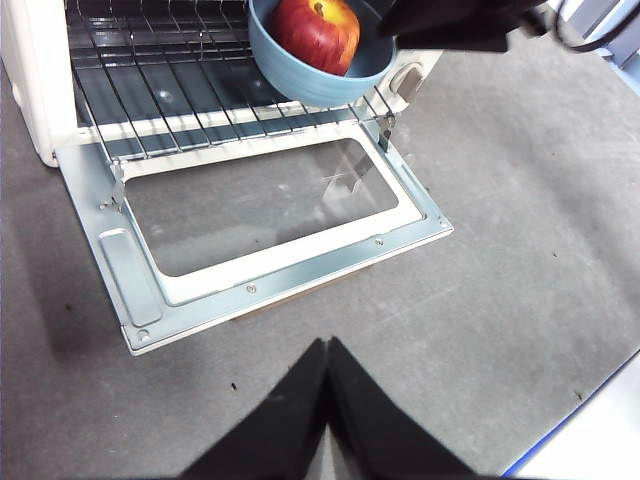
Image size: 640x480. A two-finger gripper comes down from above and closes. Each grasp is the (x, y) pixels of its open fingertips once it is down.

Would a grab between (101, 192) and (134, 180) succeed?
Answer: Yes

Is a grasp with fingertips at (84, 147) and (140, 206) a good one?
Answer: No

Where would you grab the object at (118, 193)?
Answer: [[88, 203], [140, 166]]

